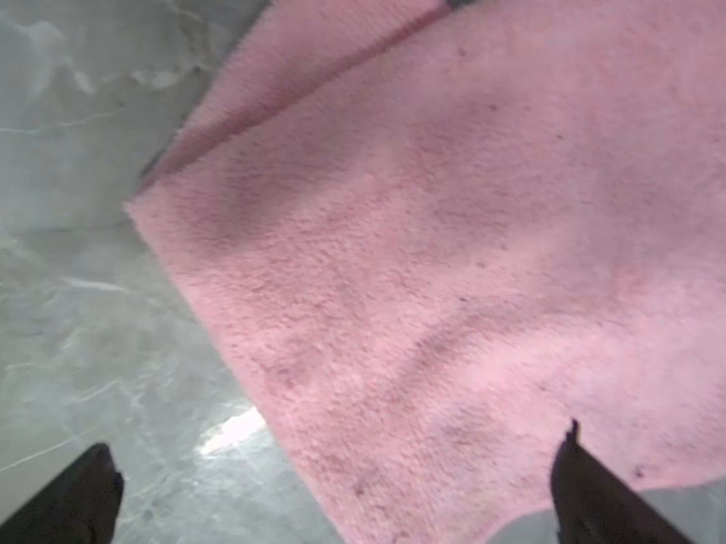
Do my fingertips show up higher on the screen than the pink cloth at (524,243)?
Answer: No.
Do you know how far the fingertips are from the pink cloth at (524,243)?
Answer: The gap from the gripper tips to the pink cloth at (524,243) is around 7.9 centimetres.
